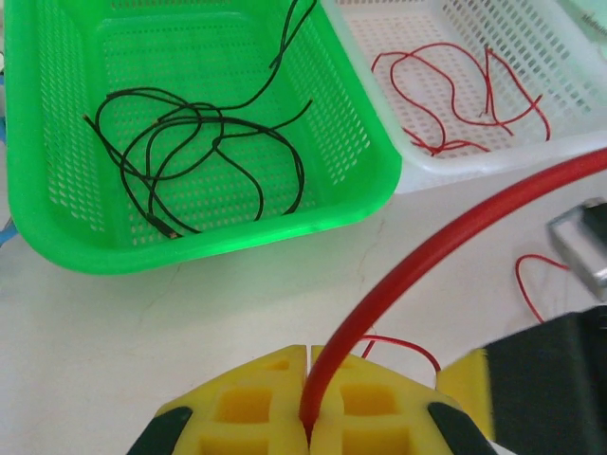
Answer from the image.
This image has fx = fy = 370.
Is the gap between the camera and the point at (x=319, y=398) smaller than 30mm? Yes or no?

No.

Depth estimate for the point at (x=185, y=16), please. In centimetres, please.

44.0cm.

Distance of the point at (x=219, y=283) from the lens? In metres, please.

0.318m.

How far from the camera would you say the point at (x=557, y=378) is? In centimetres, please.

13.4cm.

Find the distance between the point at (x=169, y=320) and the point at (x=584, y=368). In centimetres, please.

26.8cm.

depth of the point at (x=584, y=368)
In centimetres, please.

13.2cm.

